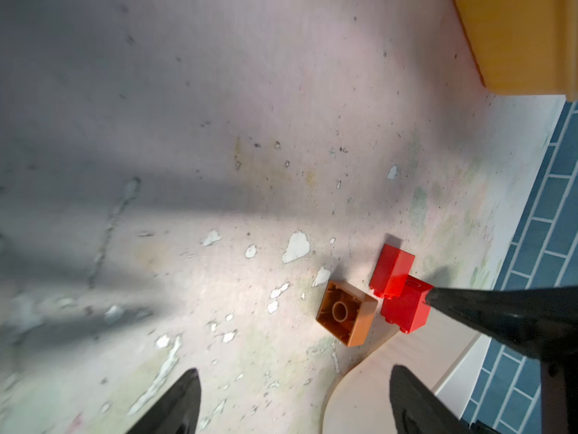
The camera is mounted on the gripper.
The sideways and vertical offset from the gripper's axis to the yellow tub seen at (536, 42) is 162 mm right and 121 mm up.
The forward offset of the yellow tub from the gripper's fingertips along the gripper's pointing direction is 137 mm.
